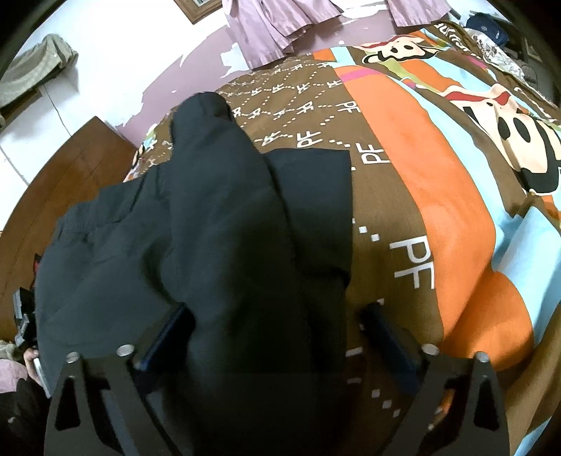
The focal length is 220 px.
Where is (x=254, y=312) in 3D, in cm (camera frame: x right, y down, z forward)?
(-0.9, 2.6, 8.2)

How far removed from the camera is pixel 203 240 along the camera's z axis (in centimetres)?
10.0

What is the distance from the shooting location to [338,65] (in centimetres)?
27.6

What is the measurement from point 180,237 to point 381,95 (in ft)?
0.872

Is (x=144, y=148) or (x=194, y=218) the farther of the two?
(x=144, y=148)

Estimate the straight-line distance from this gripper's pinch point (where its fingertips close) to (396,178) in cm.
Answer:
11.8

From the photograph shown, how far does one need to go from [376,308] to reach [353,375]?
3.4 cm

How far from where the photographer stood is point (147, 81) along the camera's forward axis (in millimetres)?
783

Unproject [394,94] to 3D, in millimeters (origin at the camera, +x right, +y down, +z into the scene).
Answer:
(141, -179, 182)

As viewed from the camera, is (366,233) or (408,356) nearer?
(408,356)

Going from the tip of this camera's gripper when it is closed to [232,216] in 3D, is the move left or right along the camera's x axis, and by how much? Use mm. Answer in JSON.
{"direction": "left", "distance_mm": 22}

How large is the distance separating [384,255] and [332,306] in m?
0.042

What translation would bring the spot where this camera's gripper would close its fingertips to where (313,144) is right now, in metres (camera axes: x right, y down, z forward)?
(0.034, -0.133, 0.060)

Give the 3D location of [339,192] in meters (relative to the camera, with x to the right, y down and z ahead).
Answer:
(0.040, -0.034, 0.131)

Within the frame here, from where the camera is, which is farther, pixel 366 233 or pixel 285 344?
pixel 366 233

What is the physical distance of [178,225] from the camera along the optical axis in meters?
0.109

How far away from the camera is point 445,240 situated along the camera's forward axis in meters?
0.097

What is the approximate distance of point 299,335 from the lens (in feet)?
0.273

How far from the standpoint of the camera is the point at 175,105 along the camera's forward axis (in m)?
0.949

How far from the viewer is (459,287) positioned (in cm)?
8.6

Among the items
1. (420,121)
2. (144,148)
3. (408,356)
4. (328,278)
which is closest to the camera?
(408,356)

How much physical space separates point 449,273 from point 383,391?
0.234 ft

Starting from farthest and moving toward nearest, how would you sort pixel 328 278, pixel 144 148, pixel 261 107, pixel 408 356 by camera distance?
1. pixel 144 148
2. pixel 261 107
3. pixel 328 278
4. pixel 408 356

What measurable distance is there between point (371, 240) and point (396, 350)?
65 millimetres

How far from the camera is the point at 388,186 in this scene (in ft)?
0.427

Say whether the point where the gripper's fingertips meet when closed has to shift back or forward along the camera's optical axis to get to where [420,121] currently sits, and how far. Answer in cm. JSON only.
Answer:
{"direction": "forward", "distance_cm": 2.2}

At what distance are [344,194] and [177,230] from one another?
0.338 feet
